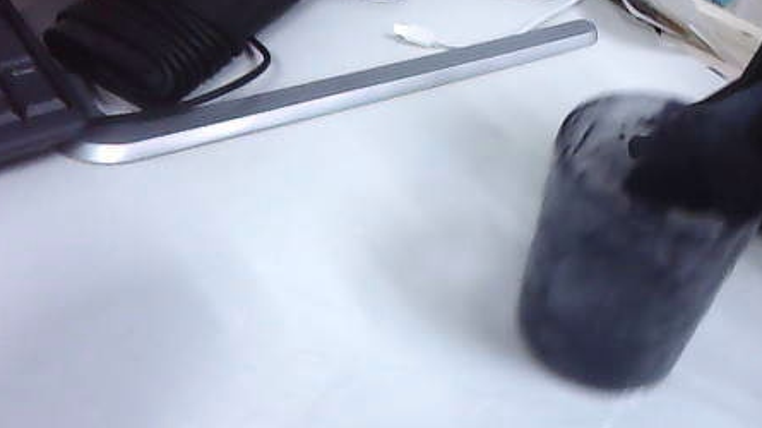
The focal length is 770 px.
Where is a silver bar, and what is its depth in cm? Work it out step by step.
Position in the image: (341, 88)
Endpoints: (65, 151), (596, 39)
Size in the image = sqrt((596 - 65)**2 + (151 - 39)**2) = 543 px
Actual size ~ 31.2 cm
Depth = focal length * actual size / size in the image = 770 * 31.2 / 543 = 44.2 cm
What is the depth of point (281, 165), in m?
0.378
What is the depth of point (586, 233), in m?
0.253
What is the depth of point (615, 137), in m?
0.276
